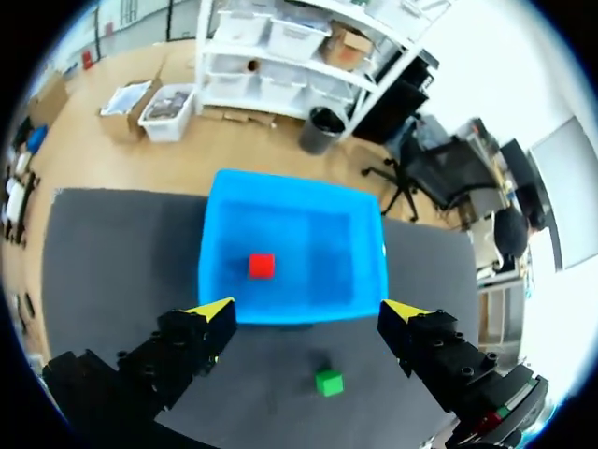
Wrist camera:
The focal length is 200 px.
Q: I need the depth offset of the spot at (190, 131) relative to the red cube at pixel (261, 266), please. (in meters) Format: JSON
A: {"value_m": 0.812}
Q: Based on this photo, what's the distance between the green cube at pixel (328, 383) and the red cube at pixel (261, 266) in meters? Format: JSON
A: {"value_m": 0.193}
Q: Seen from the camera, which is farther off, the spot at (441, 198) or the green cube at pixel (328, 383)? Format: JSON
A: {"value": "spot at (441, 198)"}
